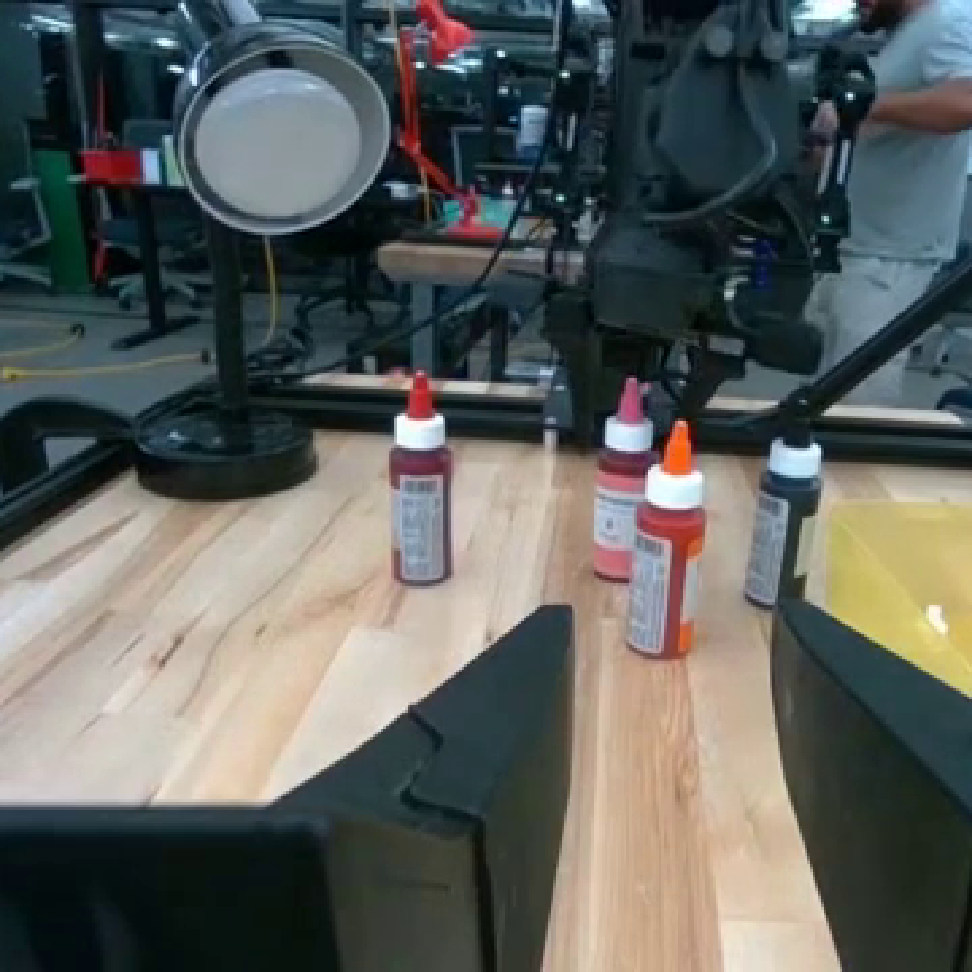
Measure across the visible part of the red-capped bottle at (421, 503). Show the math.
Real size ≈ 12.2 cm
Edge pixels: (421, 371), (421, 584)
Size in the image = 584 - 371 = 213 px
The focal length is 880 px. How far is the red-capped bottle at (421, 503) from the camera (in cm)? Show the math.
Depth = focal length × real size / size in the image = 880 × 12.2 / 213 = 50.4 cm
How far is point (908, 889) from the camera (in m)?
0.070
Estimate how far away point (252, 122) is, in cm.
50.1
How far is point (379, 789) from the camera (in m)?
0.063
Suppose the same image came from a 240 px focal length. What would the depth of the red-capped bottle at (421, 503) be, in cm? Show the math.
Depth = focal length × real size / size in the image = 240 × 12.2 / 213 = 13.7 cm
